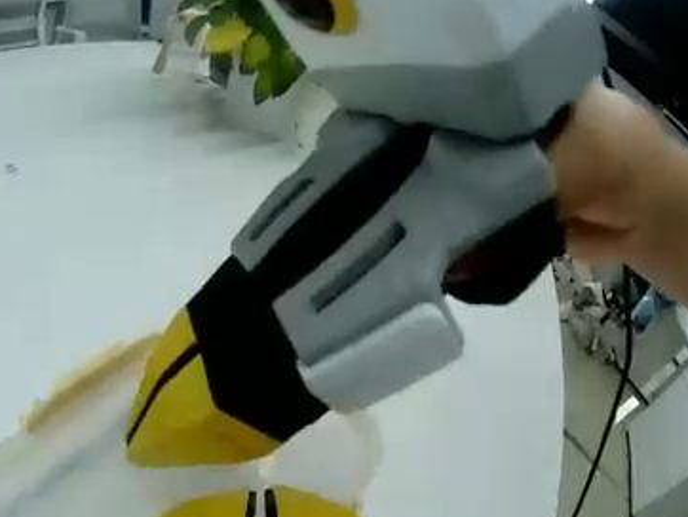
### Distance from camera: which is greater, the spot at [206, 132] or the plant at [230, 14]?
the spot at [206, 132]

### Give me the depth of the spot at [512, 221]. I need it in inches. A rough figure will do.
~3 in

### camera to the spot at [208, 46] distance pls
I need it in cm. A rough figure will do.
~42 cm

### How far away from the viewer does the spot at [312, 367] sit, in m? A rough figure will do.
~0.08 m

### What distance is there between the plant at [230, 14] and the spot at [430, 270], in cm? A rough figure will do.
~50 cm

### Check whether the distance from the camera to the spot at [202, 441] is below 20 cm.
yes

